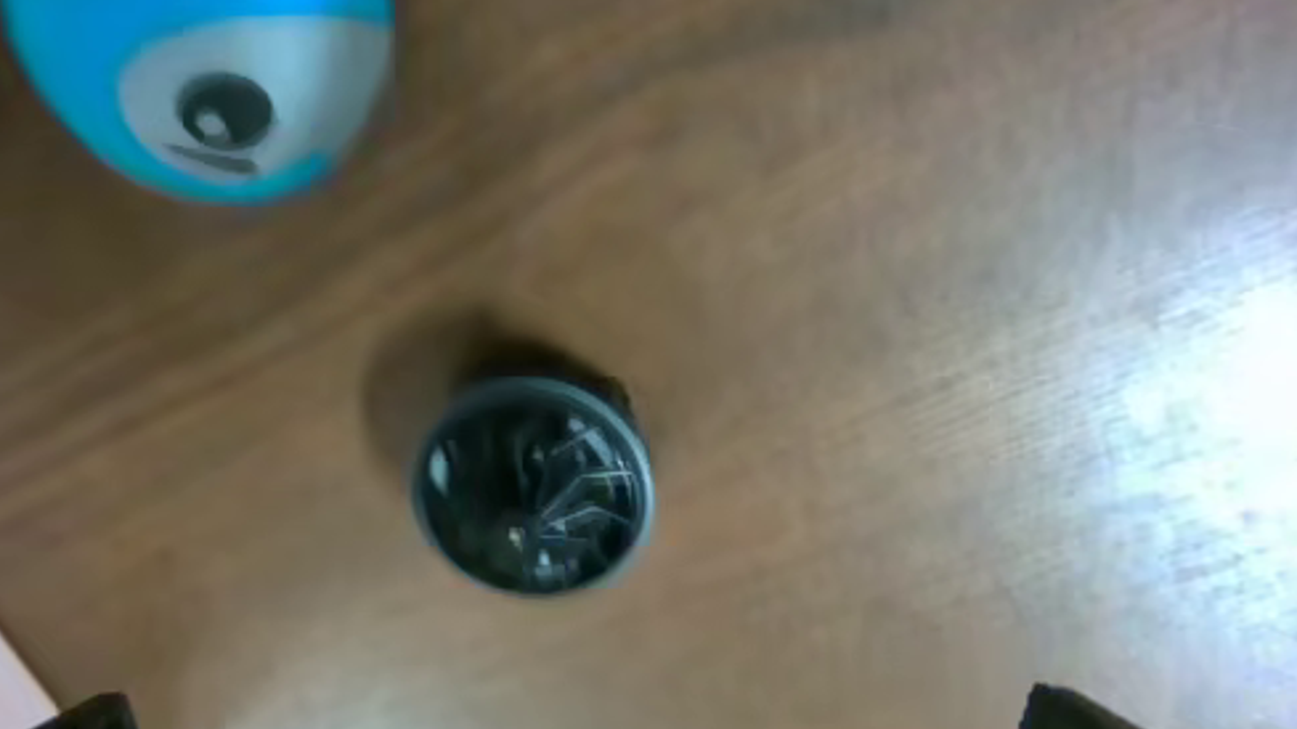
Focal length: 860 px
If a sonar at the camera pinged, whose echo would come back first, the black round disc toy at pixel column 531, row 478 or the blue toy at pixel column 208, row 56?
The blue toy.

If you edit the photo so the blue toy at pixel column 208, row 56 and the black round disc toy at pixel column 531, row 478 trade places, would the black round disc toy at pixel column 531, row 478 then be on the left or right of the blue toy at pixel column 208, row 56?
Left.

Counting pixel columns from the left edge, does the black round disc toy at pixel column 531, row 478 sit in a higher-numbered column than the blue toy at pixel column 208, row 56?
Yes.

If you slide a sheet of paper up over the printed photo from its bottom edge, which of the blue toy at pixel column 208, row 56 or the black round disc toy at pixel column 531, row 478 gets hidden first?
The black round disc toy.

